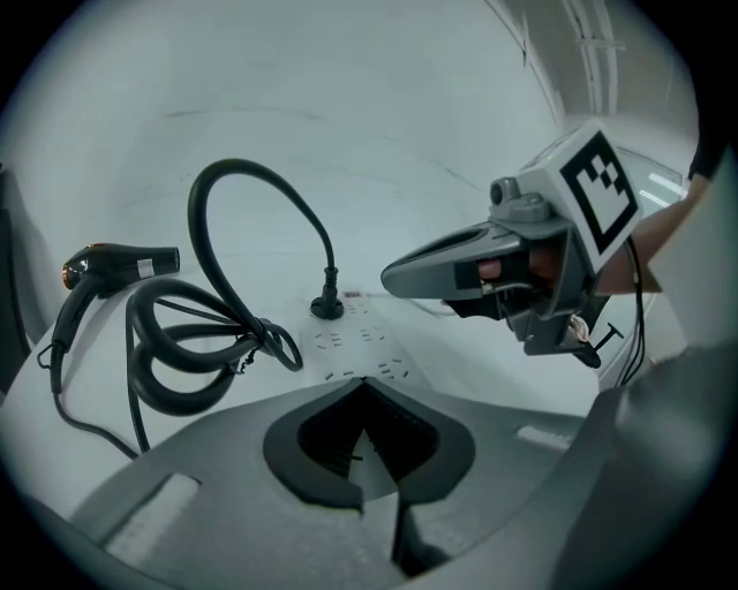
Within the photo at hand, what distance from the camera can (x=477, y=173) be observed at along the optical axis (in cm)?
53.8

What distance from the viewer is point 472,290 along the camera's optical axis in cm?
10.1

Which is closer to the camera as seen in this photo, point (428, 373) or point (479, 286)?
point (479, 286)

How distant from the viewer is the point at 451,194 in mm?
534

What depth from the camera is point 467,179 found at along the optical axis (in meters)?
0.530

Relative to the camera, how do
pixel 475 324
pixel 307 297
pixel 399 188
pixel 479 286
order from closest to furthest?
1. pixel 479 286
2. pixel 307 297
3. pixel 475 324
4. pixel 399 188

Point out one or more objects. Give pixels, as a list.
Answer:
- dryer barrel [141, 265]

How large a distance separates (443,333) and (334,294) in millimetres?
167

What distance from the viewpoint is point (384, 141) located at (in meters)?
0.350

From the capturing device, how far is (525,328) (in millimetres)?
106

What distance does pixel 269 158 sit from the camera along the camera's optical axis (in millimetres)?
269

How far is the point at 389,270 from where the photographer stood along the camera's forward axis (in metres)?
0.131

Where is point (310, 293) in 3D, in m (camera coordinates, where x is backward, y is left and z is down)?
(-0.261, 0.089, 0.000)

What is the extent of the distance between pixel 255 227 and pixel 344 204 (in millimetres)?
212

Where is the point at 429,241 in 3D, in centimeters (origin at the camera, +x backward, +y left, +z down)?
(-59.6, -22.1, -18.8)

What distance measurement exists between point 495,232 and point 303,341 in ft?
0.581

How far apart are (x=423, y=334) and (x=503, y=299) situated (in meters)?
0.116

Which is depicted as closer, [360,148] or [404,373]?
[404,373]
